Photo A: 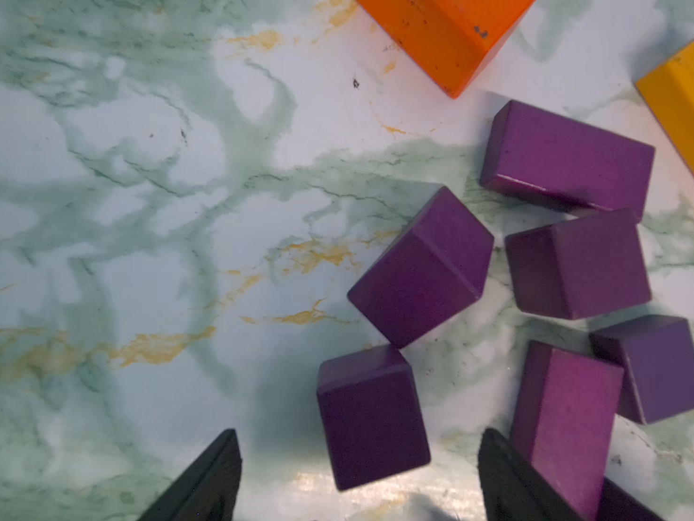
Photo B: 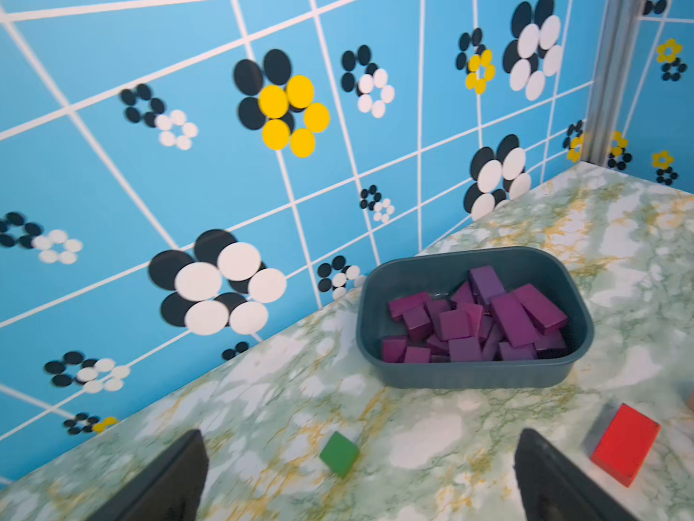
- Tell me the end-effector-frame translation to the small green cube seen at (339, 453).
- Looks like 1.5 cm to the left, 22.4 cm down and 15.0 cm forward.
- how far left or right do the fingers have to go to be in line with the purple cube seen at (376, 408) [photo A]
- Close to 0.7 cm to the right.
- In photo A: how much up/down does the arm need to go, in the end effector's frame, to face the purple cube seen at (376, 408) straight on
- 0.9 cm up in the wrist view.
